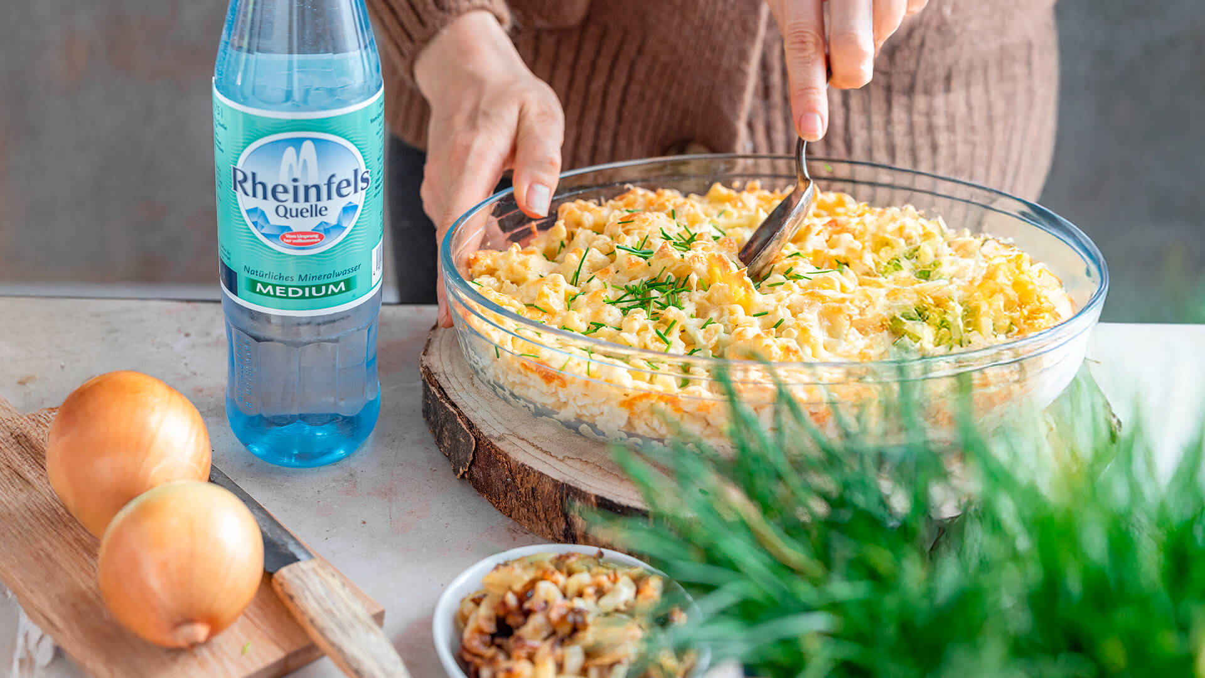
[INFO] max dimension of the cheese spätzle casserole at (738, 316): 0.326 metres
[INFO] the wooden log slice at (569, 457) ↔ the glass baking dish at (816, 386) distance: 0.131 metres
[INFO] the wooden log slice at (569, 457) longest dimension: 0.344 metres
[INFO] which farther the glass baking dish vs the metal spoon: The metal spoon
